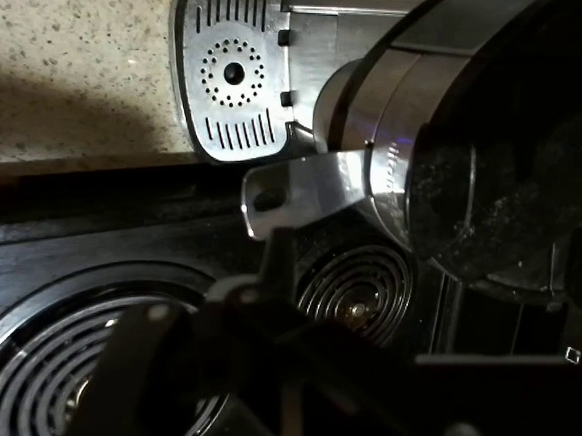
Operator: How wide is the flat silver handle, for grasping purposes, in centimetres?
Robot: Close to 2.5 centimeters.
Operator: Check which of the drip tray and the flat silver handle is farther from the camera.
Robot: The more distant is the drip tray.
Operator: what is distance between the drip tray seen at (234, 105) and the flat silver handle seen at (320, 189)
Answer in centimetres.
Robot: That's roughly 27.8 centimeters.
